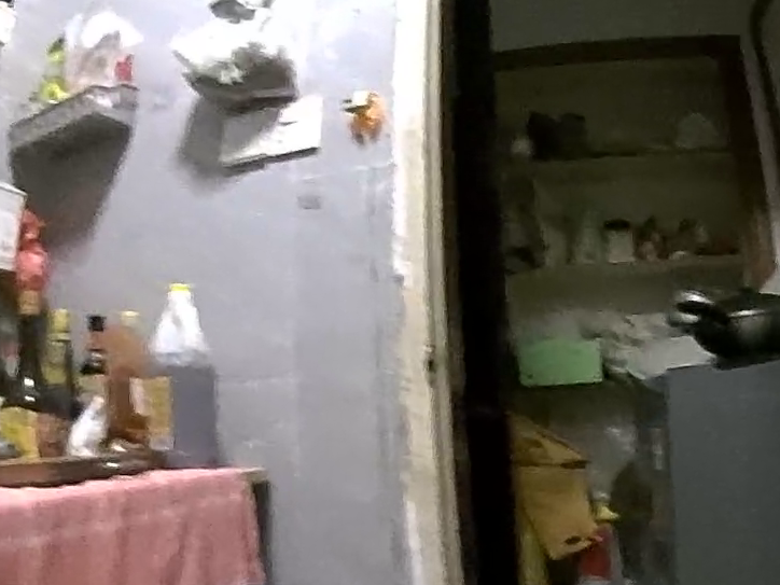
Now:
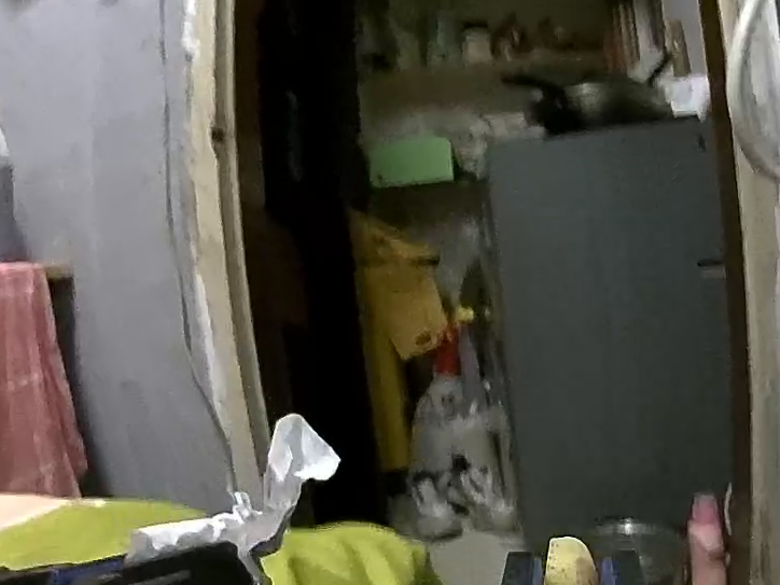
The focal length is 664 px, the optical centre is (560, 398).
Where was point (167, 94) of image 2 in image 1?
[377, 314]
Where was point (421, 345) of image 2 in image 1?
[570, 545]
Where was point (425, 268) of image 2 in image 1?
[575, 470]
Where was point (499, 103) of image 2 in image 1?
[640, 304]
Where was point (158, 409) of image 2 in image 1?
out of view
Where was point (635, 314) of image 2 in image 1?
out of view
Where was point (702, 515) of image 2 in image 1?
out of view
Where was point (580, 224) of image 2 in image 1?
[749, 453]
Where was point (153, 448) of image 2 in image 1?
out of view
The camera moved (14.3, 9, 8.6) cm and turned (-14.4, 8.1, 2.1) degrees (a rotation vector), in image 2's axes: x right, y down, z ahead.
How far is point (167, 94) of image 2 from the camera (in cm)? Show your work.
Match in image 1: (377, 314)
Lens distortion: too large to triangulate
Estimated depth ≈ 68.9 cm
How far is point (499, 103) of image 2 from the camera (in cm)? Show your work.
Match in image 1: (640, 304)
Lens distortion: too large to triangulate
Estimated depth ≈ 191.7 cm
